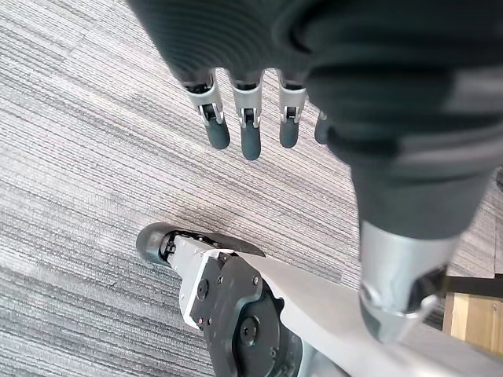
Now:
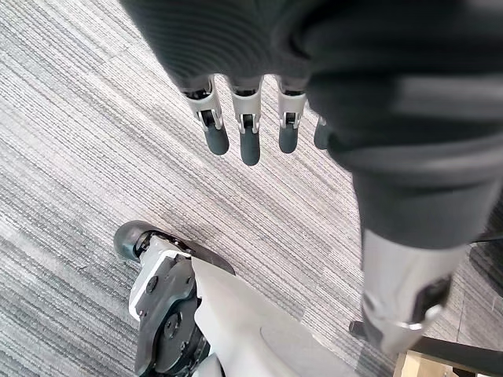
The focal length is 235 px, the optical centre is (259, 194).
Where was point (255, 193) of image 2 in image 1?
[265, 168]
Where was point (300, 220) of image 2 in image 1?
[318, 184]
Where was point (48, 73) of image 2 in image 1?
[8, 87]
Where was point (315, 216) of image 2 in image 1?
[333, 177]
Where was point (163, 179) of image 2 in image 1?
[167, 175]
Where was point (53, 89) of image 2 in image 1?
[19, 104]
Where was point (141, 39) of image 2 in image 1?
[96, 21]
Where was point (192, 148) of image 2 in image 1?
[187, 133]
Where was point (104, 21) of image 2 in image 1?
[49, 10]
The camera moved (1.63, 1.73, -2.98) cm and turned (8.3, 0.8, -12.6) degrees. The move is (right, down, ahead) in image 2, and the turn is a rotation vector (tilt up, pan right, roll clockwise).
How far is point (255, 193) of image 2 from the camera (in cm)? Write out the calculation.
Same point in image 1: (265, 168)
Lens distortion: small
Corrected for the turn = (265, 168) rotated by (-8.3, -0.8, 12.6) degrees = (263, 203)
Shift in y = 203 − 193 = 10 px
Pixels from centre = 203 − 194 = 9 px
Depth = (focal length × move down − pixels from centre × move ahead) / shift = (235 × 1.73 − 9 × (-2.98)) / 10 = (406.55 − (-26.82)) / 10 = 433.37 / 10 = 43.3 cm
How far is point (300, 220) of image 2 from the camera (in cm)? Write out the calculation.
Same point in image 1: (318, 184)
Lens distortion: small
Corrected for the turn = (318, 184) rotated by (-8.3, -0.8, 12.6) degrees = (312, 231)
Shift in x = 312 − 300 = 12 px
Pixels from centre = 312 − 259 = 53 px
Depth = (focal length × move right − pixels from centre × move ahead) / shift = (235 × 1.63 − 53 × (-2.98)) / 12 = (383.05 − (-157.94)) / 12 = 540.99 / 12 = 45.1 cm
